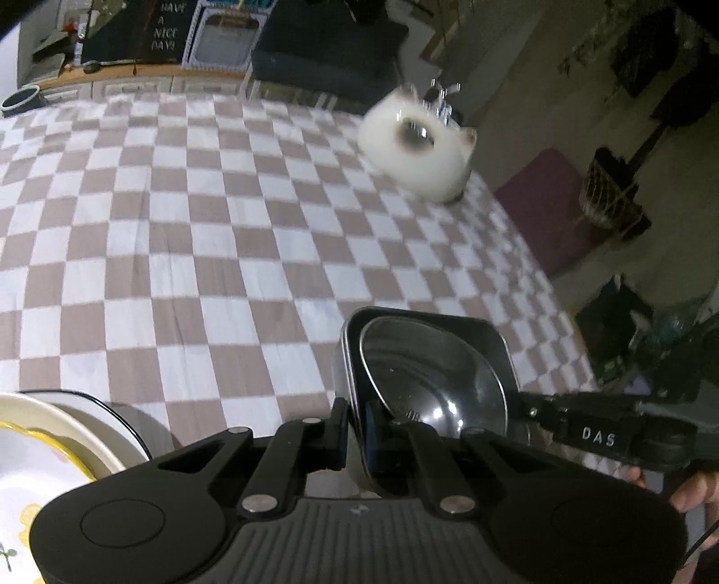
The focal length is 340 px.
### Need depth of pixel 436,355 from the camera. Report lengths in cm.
about 19.8 cm

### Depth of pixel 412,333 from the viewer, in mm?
about 192 mm

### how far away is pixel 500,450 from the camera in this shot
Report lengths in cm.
about 8.2 cm

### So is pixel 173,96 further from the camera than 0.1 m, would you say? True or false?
true

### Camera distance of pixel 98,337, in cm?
about 17.9 cm

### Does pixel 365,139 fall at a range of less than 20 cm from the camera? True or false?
false

